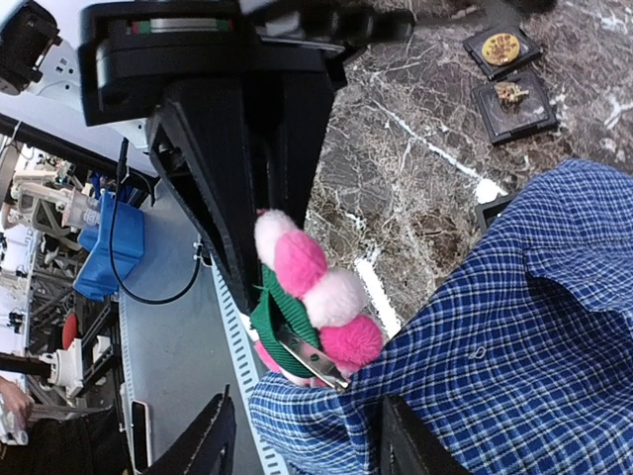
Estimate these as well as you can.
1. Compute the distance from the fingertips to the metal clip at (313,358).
1.9 centimetres.
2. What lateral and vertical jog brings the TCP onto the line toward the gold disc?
Correction is 20.2 centimetres right and 14.6 centimetres up.
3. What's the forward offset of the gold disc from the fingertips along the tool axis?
Looks like 27.3 centimetres.
